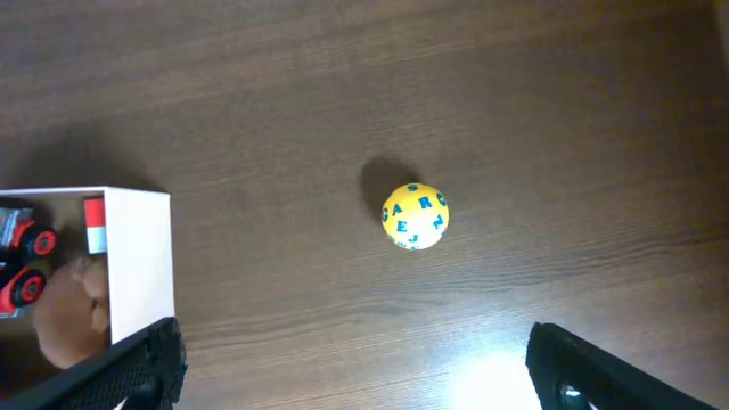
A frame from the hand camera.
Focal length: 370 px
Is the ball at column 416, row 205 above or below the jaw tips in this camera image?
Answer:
above
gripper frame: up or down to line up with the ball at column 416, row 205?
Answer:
down
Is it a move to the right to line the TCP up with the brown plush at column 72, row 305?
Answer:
no
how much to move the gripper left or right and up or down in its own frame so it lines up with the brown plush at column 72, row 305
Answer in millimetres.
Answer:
left by 257 mm; down by 146 mm
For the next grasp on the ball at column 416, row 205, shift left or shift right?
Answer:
right
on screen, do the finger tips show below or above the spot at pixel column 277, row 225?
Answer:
below
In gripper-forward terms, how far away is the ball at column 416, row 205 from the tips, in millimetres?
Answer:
240 mm
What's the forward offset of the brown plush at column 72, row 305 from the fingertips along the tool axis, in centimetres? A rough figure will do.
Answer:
18 cm
